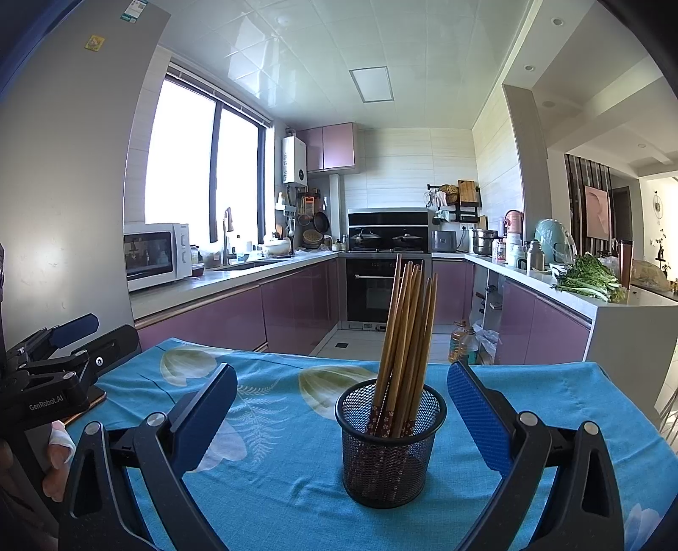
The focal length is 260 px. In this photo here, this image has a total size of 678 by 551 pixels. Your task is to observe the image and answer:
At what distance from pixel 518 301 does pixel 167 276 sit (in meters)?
1.543

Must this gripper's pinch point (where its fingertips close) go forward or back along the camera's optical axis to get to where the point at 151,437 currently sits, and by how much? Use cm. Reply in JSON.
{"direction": "back", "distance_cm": 7.4}

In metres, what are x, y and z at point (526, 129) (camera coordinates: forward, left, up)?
(1.255, -1.362, 1.205)

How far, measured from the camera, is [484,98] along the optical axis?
1.587 meters

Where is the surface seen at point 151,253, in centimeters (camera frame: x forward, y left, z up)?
(80.2, 72.7, 15.5)

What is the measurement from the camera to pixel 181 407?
0.247 ft

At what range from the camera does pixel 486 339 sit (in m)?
1.506

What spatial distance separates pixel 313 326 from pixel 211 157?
156.8 centimetres

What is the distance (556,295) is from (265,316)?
4.238 feet

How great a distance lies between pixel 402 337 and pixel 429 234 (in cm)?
262.8

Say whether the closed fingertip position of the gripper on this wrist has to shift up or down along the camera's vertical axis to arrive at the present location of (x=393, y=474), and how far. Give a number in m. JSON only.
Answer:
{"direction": "down", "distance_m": 0.103}

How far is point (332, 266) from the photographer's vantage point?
2486 mm

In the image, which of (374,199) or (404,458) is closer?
(404,458)

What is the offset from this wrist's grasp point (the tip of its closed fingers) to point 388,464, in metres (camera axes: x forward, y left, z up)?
(0.031, -0.034, -0.090)

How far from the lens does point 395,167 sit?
2.716 metres

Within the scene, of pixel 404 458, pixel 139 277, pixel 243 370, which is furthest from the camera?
pixel 139 277

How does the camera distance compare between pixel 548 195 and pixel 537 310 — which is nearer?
pixel 537 310

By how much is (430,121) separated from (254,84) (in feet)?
6.218

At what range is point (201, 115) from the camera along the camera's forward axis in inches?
55.53

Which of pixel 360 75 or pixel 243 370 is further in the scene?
pixel 360 75

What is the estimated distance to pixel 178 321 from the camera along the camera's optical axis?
0.734 metres

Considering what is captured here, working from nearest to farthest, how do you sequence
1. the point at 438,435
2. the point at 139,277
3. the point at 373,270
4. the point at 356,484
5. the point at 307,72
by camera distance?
1. the point at 356,484
2. the point at 438,435
3. the point at 139,277
4. the point at 307,72
5. the point at 373,270

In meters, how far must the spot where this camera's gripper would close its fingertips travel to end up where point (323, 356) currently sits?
2.016

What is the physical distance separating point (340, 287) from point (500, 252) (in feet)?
5.031

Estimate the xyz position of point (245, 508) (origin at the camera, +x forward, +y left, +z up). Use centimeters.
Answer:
(16.5, 8.7, -19.6)

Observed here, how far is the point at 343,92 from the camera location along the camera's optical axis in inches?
71.21

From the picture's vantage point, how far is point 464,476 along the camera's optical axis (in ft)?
0.628
